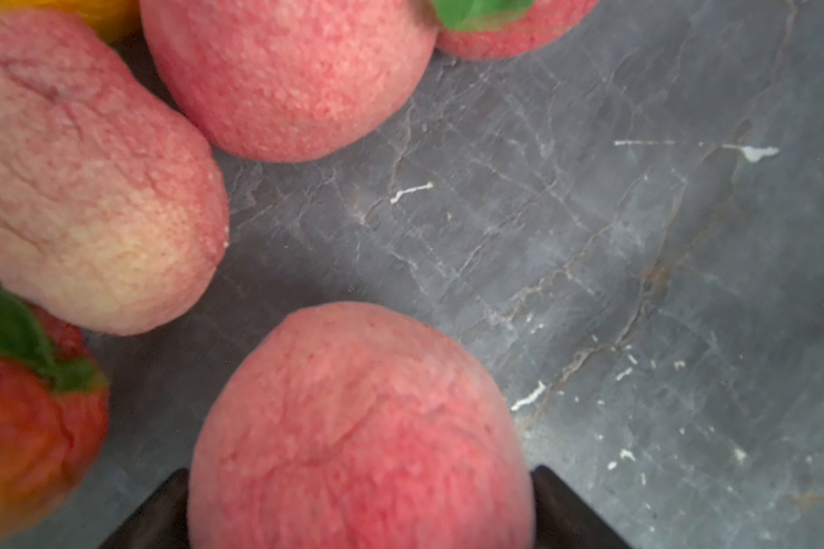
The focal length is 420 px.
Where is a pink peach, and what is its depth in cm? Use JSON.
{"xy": [358, 453], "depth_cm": 6.5}
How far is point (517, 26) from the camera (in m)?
0.109
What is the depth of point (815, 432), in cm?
14.9
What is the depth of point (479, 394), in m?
0.077
